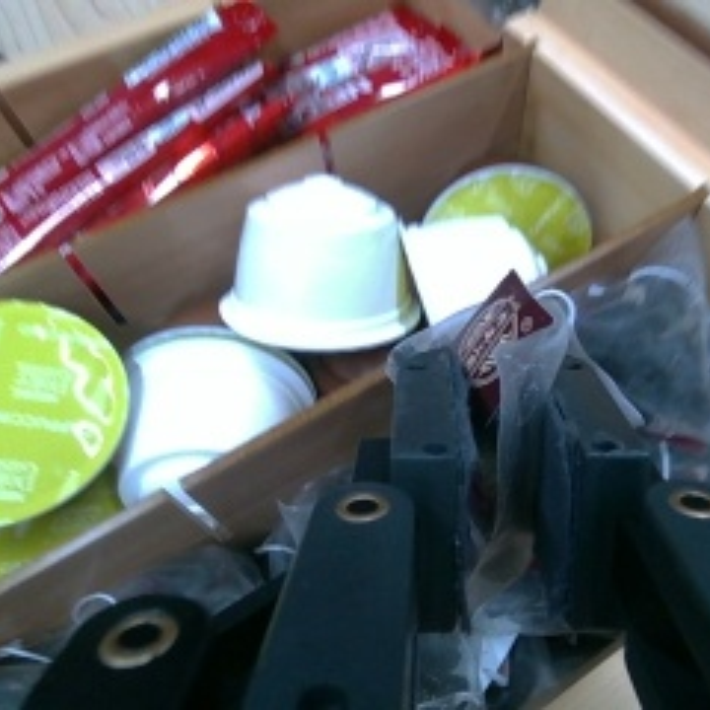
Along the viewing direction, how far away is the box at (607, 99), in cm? 17.4
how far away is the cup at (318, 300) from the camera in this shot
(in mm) 152
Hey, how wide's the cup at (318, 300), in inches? 1.6
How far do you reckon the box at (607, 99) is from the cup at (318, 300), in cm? 9.6
